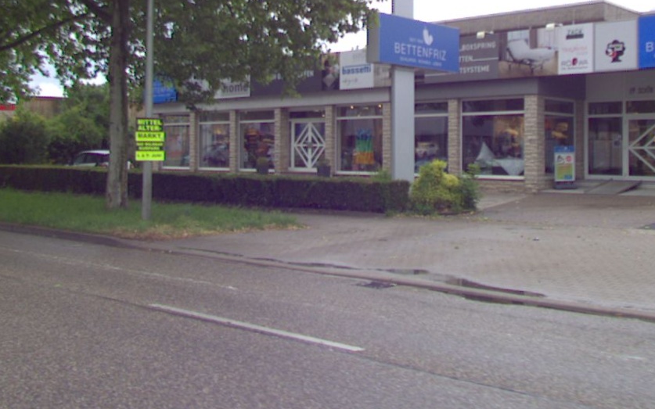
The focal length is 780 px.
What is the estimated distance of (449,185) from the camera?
1918cm

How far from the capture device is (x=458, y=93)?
26.6 metres

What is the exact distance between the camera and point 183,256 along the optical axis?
43.9 feet

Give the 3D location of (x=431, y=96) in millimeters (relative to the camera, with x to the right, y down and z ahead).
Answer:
(3721, -3726, 27290)

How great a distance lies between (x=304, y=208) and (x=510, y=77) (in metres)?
9.12

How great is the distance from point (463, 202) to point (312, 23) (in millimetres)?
5816

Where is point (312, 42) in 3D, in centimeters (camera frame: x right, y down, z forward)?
(-29, -334, 1629)

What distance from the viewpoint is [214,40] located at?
17.8 meters

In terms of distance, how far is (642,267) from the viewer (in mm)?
10831

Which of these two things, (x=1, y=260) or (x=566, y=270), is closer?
(x=566, y=270)

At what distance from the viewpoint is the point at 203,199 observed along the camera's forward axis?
75.0ft

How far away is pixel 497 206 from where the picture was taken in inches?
862

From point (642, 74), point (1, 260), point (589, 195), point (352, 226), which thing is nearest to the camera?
point (1, 260)

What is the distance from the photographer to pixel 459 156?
26891 mm

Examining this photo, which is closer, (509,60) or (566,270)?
(566,270)

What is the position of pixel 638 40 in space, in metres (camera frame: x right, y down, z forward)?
(8.97, -4.58, 21.85)

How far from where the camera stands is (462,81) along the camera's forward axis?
85.7 ft

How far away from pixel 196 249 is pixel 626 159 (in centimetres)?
1741

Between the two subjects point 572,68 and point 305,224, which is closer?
point 305,224

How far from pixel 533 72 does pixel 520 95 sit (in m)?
0.92

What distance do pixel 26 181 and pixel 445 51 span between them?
1792cm

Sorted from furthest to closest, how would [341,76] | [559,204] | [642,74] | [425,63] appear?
1. [341,76]
2. [642,74]
3. [559,204]
4. [425,63]

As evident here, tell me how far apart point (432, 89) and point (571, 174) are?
18.4 ft
